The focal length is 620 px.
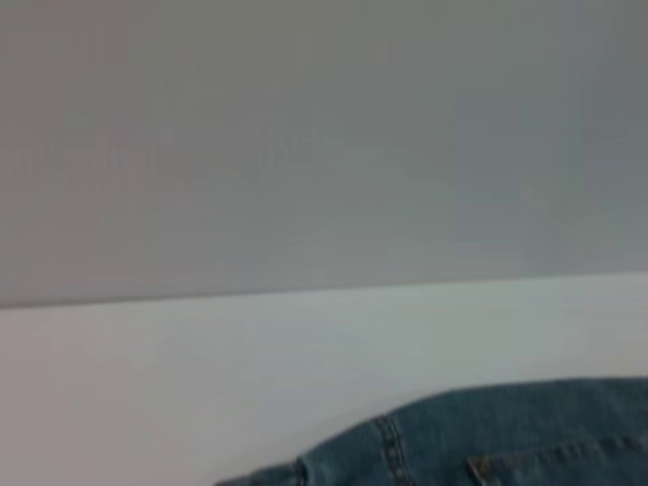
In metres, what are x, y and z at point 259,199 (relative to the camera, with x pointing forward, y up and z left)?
(0.399, 0.028, 0.042)

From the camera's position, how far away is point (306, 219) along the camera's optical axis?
41.4 cm

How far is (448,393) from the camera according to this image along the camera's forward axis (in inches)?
14.48

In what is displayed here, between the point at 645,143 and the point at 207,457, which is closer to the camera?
the point at 207,457

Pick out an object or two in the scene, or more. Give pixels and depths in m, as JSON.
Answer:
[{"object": "shorts", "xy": [487, 436], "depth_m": 0.340}, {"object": "worktop", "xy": [203, 374], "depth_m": 0.369}]

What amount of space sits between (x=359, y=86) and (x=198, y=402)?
0.207 meters

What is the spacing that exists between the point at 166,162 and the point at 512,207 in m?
0.240

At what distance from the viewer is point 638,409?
0.371 m

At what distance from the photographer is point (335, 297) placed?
44.6 centimetres

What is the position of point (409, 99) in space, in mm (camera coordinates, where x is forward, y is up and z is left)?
(381, 88, -52)

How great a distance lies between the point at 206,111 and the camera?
361mm

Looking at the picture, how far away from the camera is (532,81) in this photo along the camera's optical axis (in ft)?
1.281

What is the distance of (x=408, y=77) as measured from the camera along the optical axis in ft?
1.226

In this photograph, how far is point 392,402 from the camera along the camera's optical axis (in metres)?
0.362

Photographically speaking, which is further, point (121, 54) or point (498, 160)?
point (498, 160)

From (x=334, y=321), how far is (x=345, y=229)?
63 millimetres

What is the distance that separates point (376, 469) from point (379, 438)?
0.054 feet
